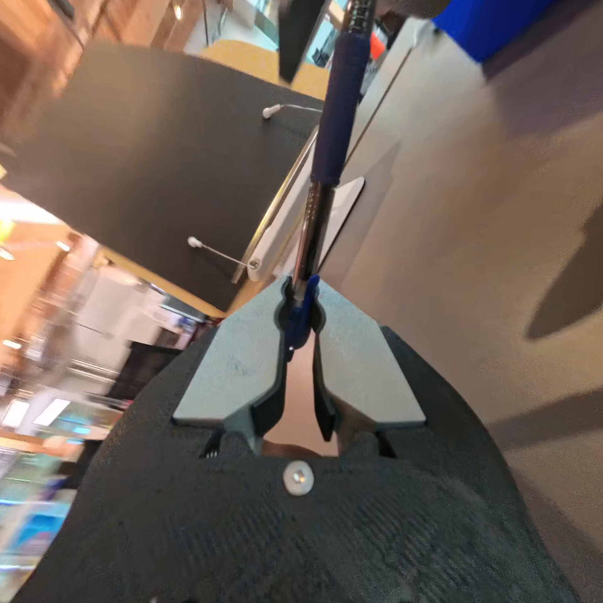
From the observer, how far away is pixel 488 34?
0.746ft

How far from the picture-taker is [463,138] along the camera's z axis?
0.736 ft

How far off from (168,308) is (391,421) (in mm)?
1993

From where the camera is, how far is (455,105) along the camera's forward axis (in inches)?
10.29

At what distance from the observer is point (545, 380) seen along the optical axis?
10.6 cm

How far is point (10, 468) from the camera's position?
4.664 metres

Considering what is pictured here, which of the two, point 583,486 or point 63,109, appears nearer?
point 583,486

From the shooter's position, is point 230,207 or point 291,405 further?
point 230,207

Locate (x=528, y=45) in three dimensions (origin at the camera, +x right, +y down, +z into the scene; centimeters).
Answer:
(18.6, -21.0, 20.7)

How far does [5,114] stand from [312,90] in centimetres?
451.0

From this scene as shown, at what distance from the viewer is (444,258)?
18.0cm

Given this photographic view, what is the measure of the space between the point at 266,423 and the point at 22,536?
802 mm

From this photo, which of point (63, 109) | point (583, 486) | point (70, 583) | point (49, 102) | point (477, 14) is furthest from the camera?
point (49, 102)

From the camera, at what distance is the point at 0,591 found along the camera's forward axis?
316.6 centimetres

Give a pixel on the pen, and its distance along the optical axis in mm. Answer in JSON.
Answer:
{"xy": [339, 107], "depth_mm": 78}

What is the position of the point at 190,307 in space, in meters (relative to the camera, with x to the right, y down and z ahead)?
(-0.829, 0.048, 1.884)

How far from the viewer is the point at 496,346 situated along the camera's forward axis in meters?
0.127

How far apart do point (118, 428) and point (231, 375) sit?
0.095 ft
